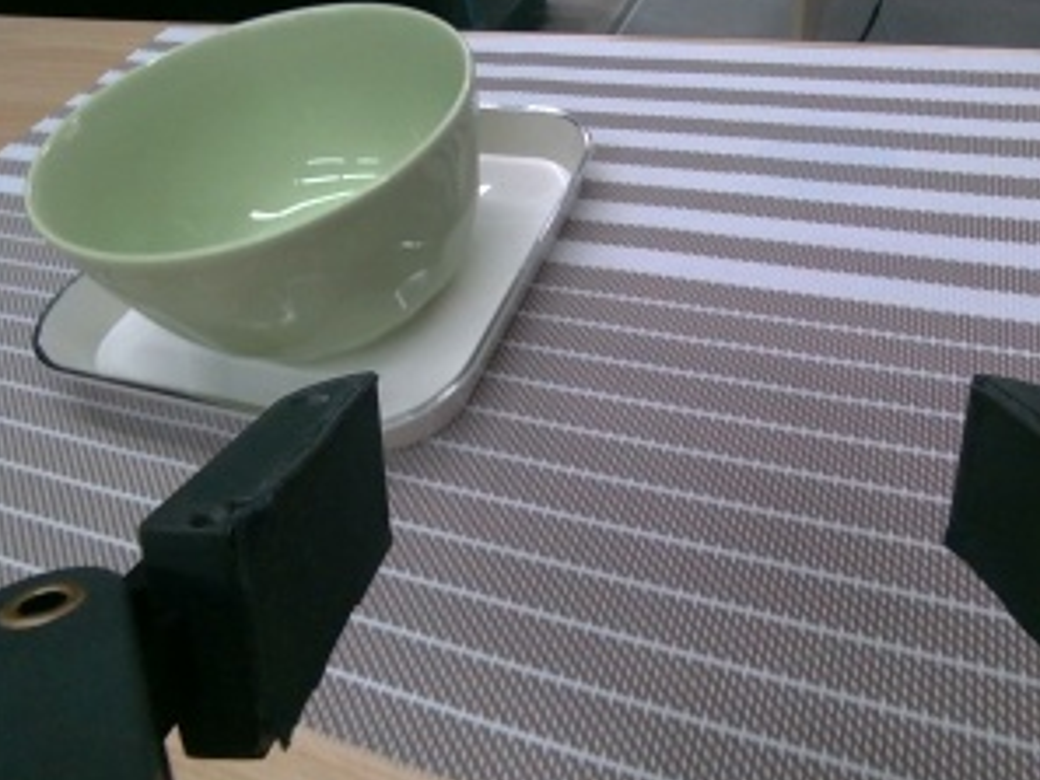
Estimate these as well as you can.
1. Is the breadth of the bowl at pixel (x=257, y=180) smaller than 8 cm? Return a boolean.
False
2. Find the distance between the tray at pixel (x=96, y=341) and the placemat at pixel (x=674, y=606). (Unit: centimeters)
Somewhere around 20.8 cm.
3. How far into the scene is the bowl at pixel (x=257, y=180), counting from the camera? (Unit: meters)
Maybe 0.269 m.
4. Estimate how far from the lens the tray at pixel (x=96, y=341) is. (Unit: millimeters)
The depth is 249 mm.
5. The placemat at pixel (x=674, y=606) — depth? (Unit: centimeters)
Roughly 17.1 cm.
